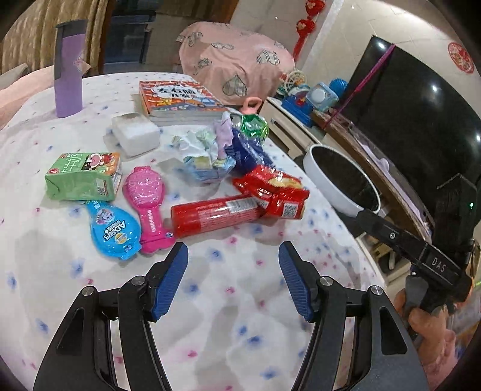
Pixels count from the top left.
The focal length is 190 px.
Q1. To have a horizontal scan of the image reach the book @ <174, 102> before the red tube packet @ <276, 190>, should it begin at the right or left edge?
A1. Left

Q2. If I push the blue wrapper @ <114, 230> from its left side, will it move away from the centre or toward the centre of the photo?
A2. Toward the centre

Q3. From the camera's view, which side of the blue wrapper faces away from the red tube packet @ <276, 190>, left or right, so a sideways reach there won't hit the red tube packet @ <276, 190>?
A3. Left

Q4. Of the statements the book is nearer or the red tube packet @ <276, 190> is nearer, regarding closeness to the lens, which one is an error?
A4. The book is nearer

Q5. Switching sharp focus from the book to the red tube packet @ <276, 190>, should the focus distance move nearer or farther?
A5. Nearer

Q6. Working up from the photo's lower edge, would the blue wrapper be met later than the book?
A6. No

